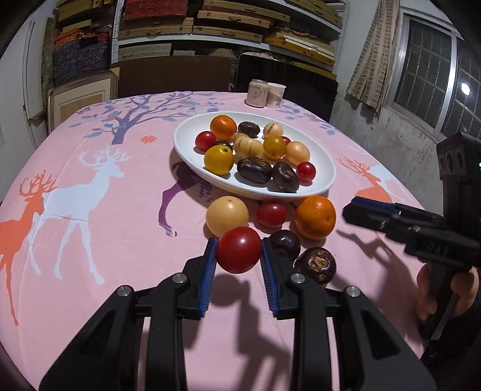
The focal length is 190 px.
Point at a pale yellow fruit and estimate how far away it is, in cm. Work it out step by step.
Location: (227, 216)
Endpoints: (206, 224), (245, 205)
Size in pixels = √((245 − 206)² + (224 − 205)²) = 43 px
True size ≈ 4.0 cm
Distance from the camera = focal length × true size ÷ size in pixels = 190 × 4.0 ÷ 43 = 17.7 cm
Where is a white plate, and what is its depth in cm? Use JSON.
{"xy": [326, 174], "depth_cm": 25.8}
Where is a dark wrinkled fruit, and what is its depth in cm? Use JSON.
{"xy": [315, 264], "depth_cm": 14.7}
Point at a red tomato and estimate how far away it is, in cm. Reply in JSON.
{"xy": [238, 249], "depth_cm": 10.4}
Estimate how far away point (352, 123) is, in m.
1.404
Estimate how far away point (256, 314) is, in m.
0.127
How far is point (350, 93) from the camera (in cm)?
124.6
